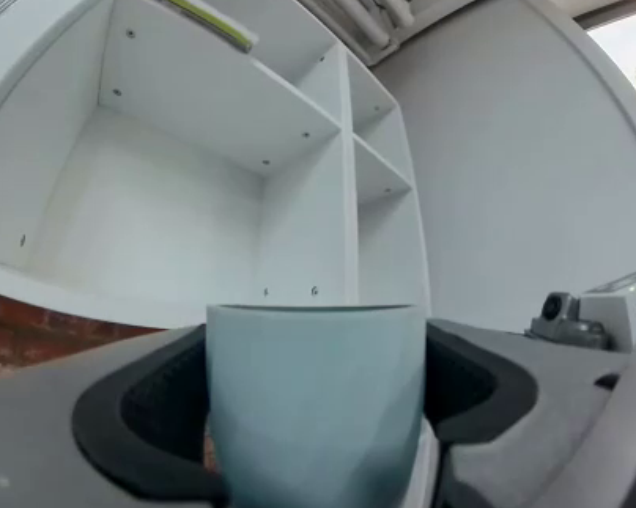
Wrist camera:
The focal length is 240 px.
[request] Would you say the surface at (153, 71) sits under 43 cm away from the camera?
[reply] Yes
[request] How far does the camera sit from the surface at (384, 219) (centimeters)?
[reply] That's 61.1 cm.
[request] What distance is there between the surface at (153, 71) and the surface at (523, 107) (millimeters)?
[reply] Somewhere around 1129 mm.
